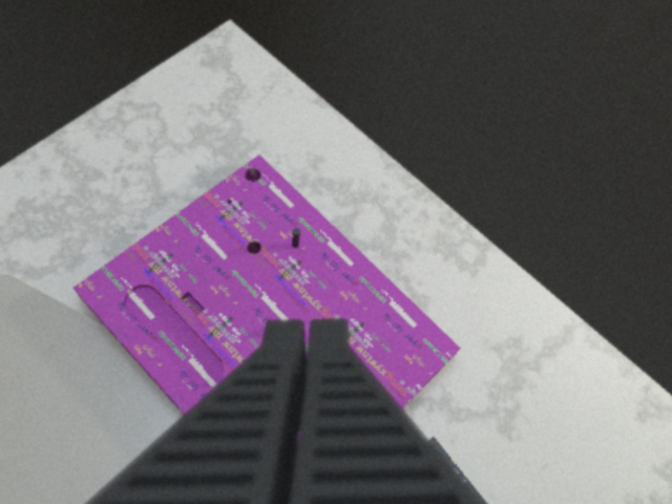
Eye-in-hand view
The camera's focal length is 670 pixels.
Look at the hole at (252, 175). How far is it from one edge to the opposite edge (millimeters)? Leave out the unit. 13
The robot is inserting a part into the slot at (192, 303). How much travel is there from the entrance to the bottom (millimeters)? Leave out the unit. 8
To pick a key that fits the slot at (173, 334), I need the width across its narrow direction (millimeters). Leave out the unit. 24
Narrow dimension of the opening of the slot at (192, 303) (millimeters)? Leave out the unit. 7
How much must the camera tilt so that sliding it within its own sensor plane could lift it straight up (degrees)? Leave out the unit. 64
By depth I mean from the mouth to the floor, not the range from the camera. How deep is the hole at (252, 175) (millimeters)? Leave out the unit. 17
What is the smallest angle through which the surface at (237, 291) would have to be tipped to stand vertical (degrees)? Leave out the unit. 90
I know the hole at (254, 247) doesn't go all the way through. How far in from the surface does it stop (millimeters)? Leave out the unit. 19
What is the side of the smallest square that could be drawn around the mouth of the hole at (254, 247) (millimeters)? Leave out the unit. 11
